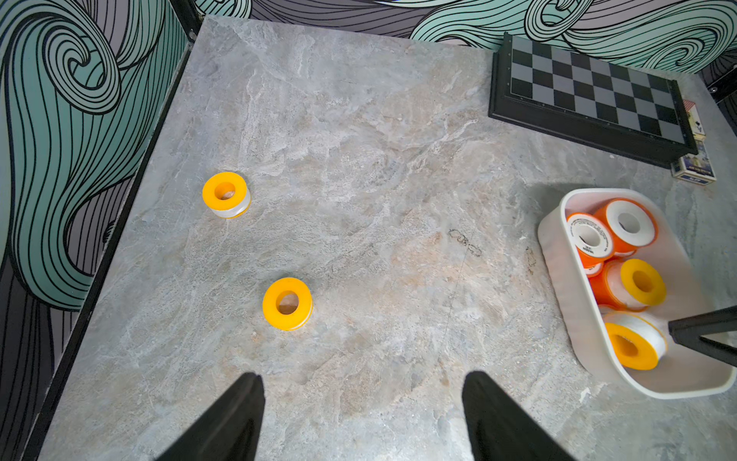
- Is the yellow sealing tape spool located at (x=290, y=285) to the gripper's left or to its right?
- Left
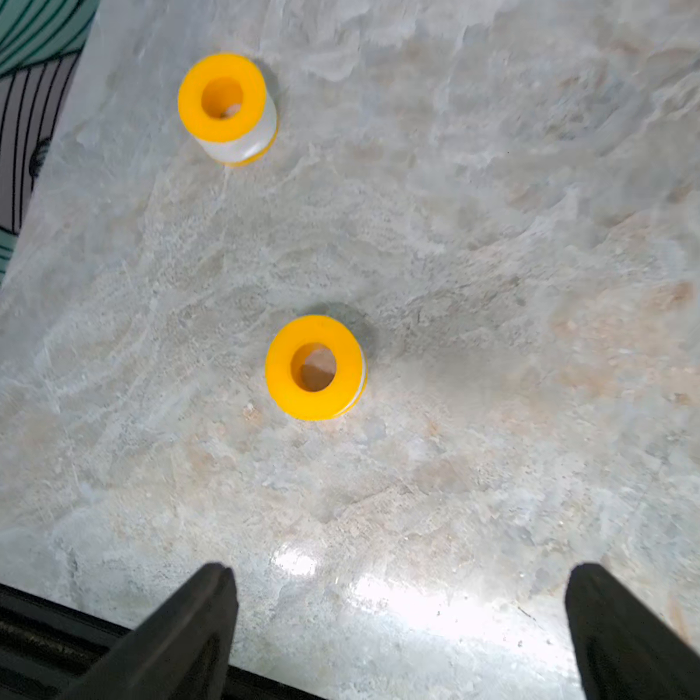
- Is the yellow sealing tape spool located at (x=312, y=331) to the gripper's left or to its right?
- Left
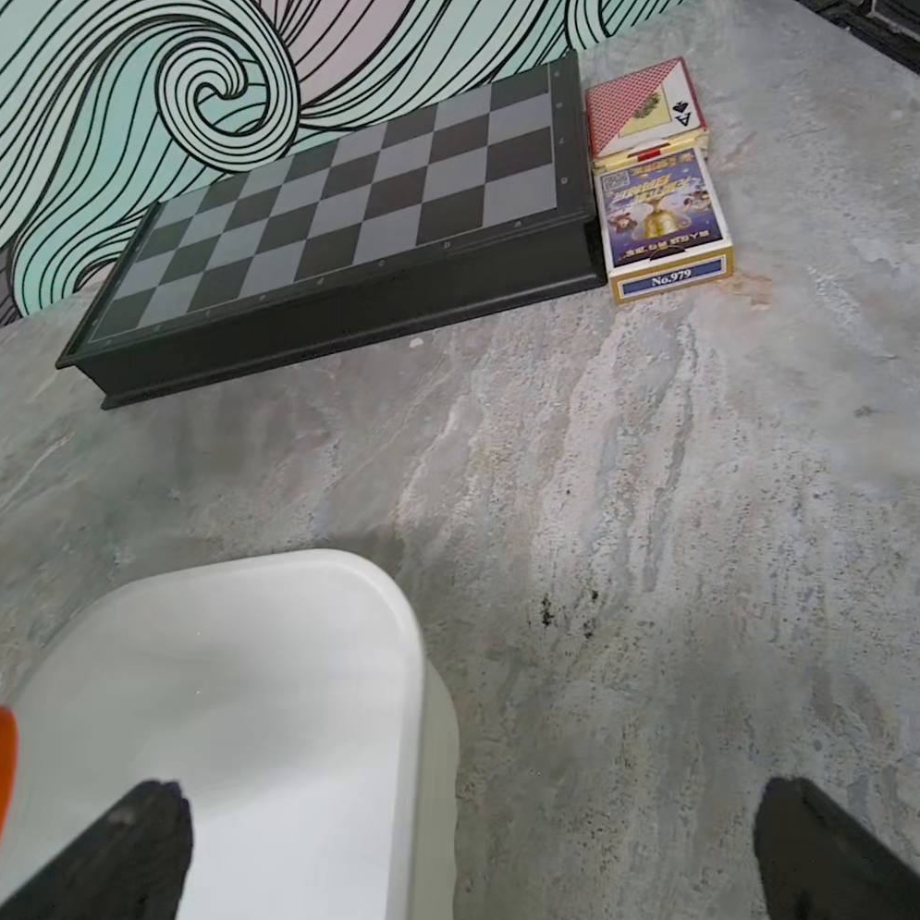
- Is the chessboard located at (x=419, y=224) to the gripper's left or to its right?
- Left
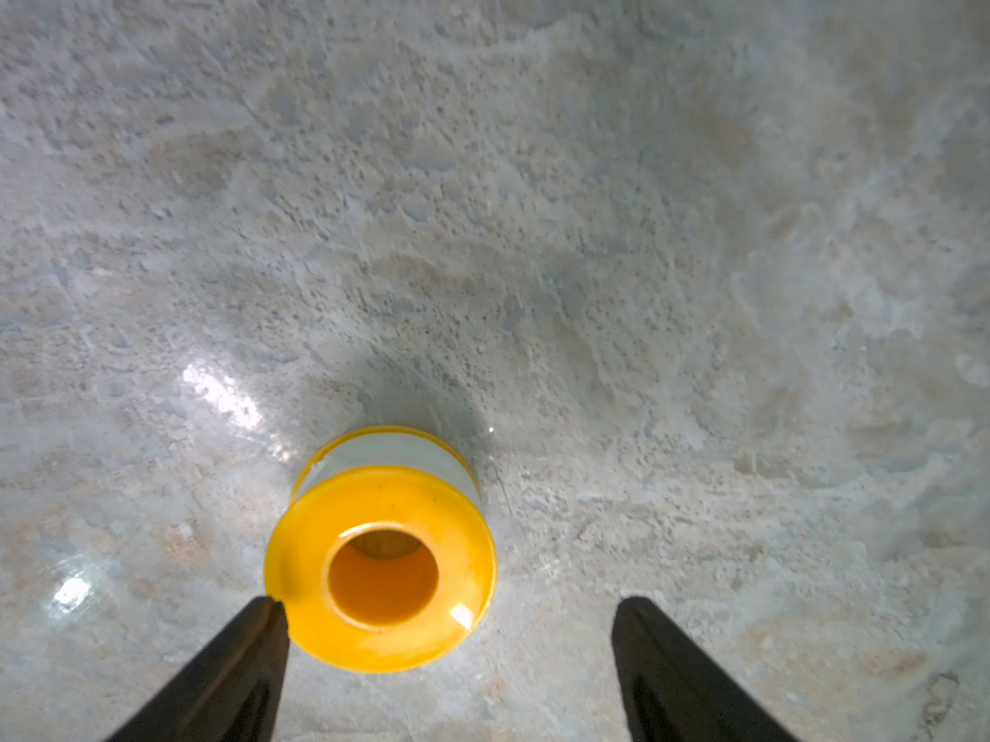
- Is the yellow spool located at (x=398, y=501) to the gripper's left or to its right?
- Left
